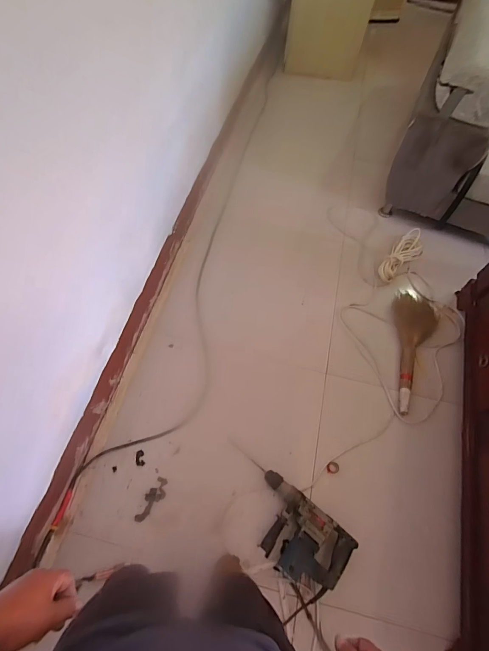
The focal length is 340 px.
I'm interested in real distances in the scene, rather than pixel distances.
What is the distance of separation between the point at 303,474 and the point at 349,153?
1.88 m

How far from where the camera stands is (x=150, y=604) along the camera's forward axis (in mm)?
577

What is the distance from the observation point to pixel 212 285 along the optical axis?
62.81 inches

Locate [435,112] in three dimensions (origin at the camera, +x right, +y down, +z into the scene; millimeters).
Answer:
(809, -905, 1423)

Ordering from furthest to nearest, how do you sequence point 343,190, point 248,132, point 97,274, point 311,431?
1. point 248,132
2. point 343,190
3. point 311,431
4. point 97,274

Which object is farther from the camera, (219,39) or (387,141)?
(387,141)

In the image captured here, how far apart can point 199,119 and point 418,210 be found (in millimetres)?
1175

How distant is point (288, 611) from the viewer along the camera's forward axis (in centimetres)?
103.8

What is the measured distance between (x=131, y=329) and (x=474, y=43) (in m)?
1.80

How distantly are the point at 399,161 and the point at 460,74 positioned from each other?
395 mm

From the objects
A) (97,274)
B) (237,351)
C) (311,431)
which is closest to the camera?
(97,274)

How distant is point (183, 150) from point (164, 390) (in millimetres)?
1015

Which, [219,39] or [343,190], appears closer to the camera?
[219,39]

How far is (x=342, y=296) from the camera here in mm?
1627

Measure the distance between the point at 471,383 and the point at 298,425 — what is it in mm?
682

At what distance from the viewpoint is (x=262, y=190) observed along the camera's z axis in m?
1.96

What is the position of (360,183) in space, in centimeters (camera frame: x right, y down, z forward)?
(67.4, -82.4, 195.1)

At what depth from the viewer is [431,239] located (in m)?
1.81

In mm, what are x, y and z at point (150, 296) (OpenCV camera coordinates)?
(-418, -127, 1495)

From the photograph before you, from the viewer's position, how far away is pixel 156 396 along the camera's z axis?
1.33 m

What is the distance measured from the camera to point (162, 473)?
1209 millimetres

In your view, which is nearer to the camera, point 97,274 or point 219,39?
point 97,274

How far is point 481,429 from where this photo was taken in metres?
1.17
